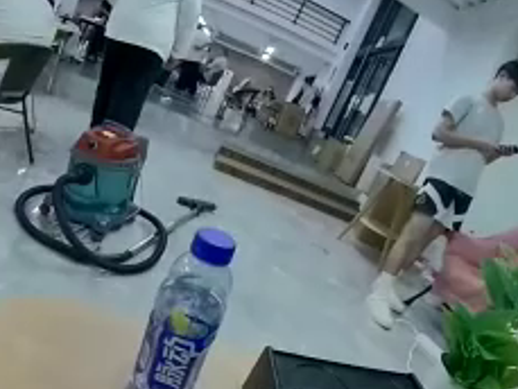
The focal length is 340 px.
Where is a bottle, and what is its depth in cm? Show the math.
Location: (188, 313)
Edges: (155, 308), (217, 328)
Apparent size = √((217 − 155)² + (328 − 308)²) = 65 px
Actual size ≈ 6.2 cm
Distance from the camera = focal length × actual size ÷ apparent size = 340 × 6.2 ÷ 65 = 32.4 cm
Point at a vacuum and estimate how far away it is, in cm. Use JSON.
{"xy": [98, 195], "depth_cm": 133.9}
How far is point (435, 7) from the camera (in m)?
3.432
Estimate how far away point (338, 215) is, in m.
3.636
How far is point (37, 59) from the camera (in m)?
1.316
